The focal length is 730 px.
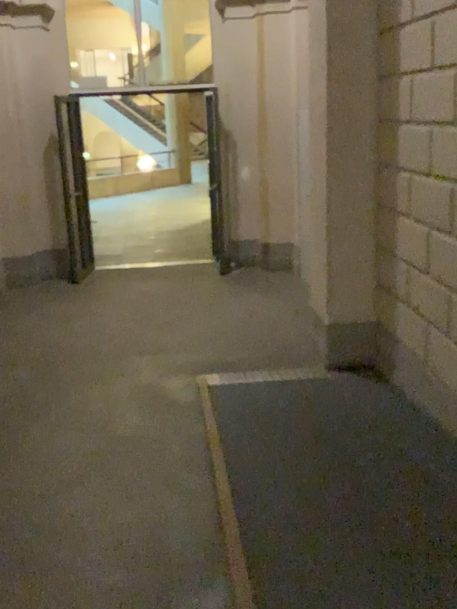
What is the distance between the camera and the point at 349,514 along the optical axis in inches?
122

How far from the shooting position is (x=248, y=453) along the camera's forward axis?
380cm

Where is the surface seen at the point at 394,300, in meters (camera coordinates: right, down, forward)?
(1.13, -0.02, 5.04)

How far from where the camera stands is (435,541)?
2.85 metres

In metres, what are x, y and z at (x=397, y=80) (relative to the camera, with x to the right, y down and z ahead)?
(1.04, -1.37, 4.47)

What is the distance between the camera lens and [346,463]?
3622 mm

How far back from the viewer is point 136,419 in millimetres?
4657

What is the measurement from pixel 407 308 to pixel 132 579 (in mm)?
2454

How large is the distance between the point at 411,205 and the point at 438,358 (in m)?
0.94

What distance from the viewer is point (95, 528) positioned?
3.44 m

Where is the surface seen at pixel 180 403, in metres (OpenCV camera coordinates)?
(-0.32, 0.66, 4.93)

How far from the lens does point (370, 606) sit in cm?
246

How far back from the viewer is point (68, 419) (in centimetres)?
467

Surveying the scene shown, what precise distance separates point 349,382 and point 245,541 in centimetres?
231

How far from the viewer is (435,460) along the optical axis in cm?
363
